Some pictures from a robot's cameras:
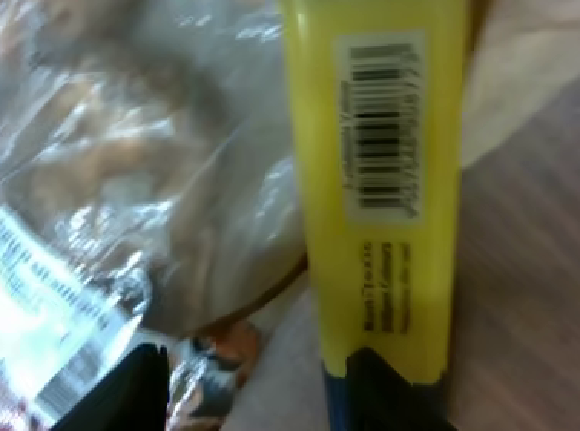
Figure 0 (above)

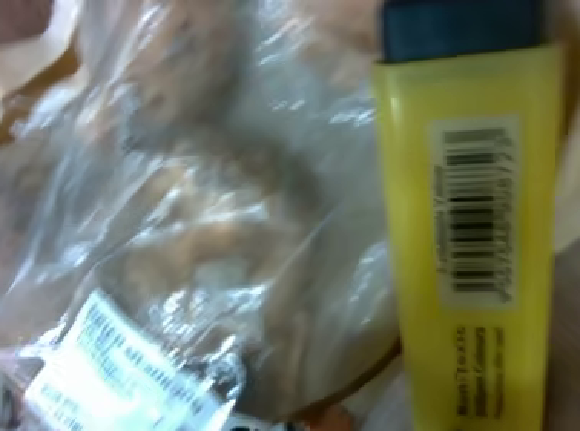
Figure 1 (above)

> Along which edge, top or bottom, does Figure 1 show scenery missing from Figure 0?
top
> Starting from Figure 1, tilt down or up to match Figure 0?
down
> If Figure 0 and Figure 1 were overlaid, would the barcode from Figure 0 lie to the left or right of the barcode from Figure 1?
left
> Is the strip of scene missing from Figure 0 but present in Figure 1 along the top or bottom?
top
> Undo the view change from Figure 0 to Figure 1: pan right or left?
right
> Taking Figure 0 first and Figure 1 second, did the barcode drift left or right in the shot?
right
